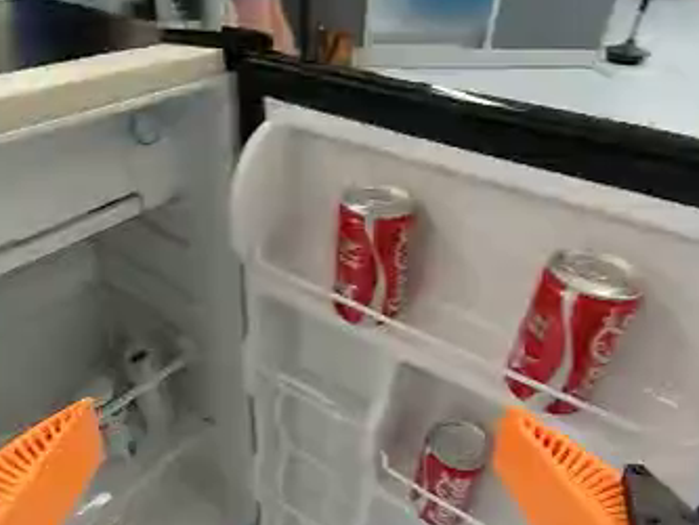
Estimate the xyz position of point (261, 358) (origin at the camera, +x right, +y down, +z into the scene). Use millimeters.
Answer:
(-93, 100, 511)

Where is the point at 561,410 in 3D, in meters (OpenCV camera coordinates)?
(0.143, 0.102, 0.350)

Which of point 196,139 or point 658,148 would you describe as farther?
point 196,139

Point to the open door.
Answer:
[620,148]

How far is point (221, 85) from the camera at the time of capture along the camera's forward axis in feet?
1.468

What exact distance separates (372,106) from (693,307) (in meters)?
0.252

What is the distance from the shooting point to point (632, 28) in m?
4.270

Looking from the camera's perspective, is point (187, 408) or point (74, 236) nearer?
point (74, 236)

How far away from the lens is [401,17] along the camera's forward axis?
3.588m

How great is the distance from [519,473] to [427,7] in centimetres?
386.6

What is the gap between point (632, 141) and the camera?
316mm

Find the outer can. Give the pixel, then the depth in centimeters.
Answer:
(578, 328), 31.4 centimeters

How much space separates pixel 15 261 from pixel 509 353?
435 mm

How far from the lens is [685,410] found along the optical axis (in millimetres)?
338

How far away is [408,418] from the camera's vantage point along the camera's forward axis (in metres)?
0.482

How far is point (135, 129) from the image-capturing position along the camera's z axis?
19.21 inches

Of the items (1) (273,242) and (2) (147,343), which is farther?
(2) (147,343)

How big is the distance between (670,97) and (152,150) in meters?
3.713

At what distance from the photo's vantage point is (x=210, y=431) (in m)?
0.785
